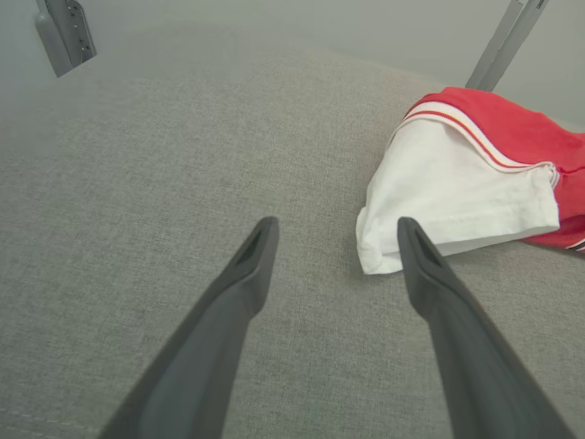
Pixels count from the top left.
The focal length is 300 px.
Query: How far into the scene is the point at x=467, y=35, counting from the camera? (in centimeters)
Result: 61.7 centimeters
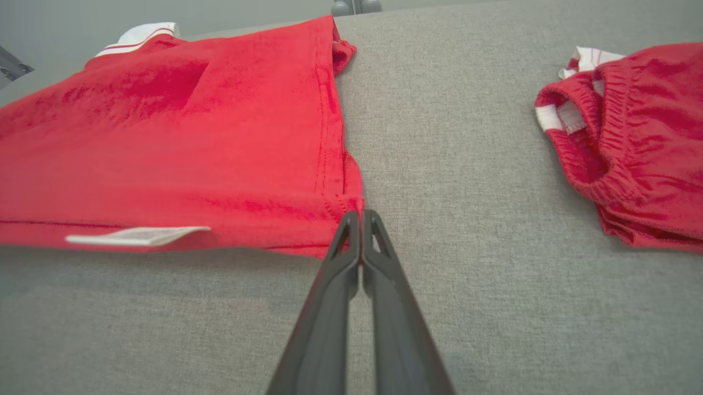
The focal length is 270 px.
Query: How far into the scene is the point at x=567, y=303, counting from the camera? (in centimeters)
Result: 15.5 centimeters
